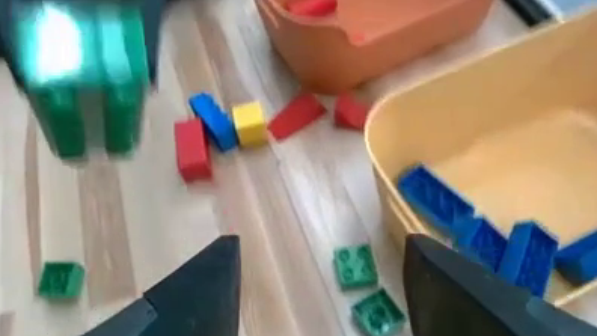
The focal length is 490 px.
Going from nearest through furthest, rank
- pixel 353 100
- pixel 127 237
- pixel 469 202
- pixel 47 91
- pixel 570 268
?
pixel 47 91, pixel 570 268, pixel 469 202, pixel 127 237, pixel 353 100

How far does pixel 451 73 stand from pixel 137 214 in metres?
0.323

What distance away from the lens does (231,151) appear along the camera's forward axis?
1.714ft

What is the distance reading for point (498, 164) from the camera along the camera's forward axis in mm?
475

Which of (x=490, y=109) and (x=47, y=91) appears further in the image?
(x=490, y=109)

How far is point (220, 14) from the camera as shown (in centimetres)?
65.4

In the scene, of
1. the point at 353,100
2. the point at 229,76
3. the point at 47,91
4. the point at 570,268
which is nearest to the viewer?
the point at 47,91

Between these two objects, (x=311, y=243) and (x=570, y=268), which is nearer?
(x=570, y=268)

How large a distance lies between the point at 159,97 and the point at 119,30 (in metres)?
0.468

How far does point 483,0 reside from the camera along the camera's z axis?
0.529 m

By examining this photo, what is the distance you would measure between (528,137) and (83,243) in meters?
0.449

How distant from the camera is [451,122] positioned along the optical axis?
43.9 centimetres

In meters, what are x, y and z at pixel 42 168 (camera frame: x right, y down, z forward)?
(-0.289, 0.000, 0.536)

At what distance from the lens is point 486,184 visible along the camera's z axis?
1.526 feet

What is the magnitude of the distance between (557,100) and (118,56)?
45.0 cm

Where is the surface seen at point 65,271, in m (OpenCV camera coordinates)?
(-0.217, 0.097, 0.441)

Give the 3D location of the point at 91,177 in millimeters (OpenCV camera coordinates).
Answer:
(-227, 10, 522)

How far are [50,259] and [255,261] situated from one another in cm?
20.7

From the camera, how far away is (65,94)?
0.400 feet

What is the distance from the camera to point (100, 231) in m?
0.483

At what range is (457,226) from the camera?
0.420 metres

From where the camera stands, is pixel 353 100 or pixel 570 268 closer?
pixel 570 268

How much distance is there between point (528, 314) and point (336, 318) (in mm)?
358
